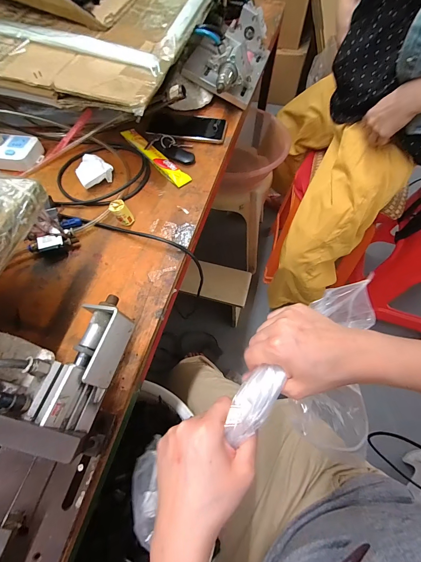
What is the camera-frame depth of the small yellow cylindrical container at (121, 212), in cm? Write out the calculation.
Edges: (113, 200), (130, 226)
True size parallel to the image plane ≈ 5.0 cm
Apparent size = √((130 - 113)² + (226 - 200)²) = 31 px
Focal length ≈ 270 px
Distance = focal length · true size / apparent size = 270 · 5.0 / 31 = 43.5 cm
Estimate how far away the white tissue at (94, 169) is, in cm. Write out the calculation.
Edges: (75, 171), (113, 171)
True size parallel to the image plane ≈ 7.2 cm
Apparent size = 113 - 75 = 38 px
Distance = focal length · true size / apparent size = 270 · 7.2 / 38 = 51.2 cm
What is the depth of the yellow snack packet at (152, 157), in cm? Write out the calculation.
Edges: (123, 131), (186, 185)
True size parallel to the image plane ≈ 16.4 cm
Apparent size = √((186 - 123)² + (185 - 131)²) = 83 px
Distance = focal length · true size / apparent size = 270 · 16.4 / 83 = 53.3 cm
